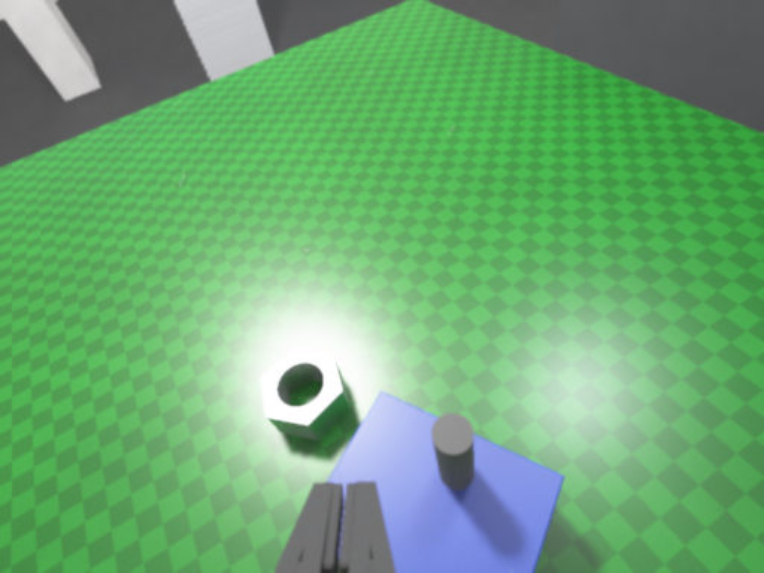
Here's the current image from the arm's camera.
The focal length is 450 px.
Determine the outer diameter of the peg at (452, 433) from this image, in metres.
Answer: approximately 0.01 m
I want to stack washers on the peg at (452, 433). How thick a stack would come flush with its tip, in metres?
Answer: approximately 0.03 m
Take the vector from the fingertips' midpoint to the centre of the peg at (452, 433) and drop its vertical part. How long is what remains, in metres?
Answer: approximately 0.03 m
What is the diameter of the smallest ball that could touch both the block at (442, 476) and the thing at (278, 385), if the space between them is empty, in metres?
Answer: approximately 0.02 m
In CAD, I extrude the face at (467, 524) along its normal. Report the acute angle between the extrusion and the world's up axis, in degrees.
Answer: approximately 0 degrees
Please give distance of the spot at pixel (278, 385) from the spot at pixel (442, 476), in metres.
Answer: approximately 0.08 m
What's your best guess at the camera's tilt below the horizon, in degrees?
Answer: approximately 50 degrees
